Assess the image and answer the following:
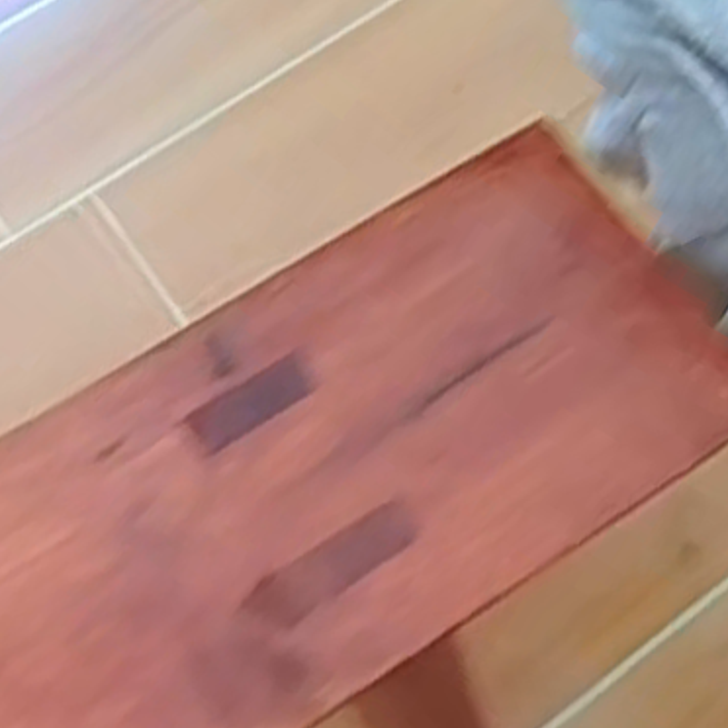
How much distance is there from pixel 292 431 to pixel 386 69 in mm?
500

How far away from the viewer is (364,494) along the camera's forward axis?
0.465 m

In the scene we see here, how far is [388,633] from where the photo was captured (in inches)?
18.09

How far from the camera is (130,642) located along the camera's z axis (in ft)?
1.516

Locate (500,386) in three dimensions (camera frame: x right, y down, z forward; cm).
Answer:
(4.8, 0.8, 48.0)

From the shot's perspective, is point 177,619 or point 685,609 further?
point 685,609

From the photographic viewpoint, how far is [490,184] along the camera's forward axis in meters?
0.505

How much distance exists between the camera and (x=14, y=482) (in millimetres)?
481

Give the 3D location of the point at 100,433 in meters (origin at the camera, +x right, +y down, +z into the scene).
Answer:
(-0.093, 0.024, 0.484)

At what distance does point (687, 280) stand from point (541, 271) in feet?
0.231

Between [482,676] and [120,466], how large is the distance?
35.4 centimetres

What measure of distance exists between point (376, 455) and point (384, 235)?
0.087m

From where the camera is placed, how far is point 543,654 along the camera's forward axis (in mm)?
775

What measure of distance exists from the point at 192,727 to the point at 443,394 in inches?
5.45

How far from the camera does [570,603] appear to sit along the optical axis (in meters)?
0.785

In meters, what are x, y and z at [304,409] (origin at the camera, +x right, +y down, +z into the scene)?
(-0.021, 0.016, 0.475)

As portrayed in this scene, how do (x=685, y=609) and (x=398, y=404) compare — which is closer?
(x=398, y=404)

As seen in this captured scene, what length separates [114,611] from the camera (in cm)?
46.5

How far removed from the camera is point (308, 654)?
0.456 metres

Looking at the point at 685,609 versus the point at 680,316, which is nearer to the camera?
the point at 680,316

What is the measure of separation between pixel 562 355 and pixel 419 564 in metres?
0.090
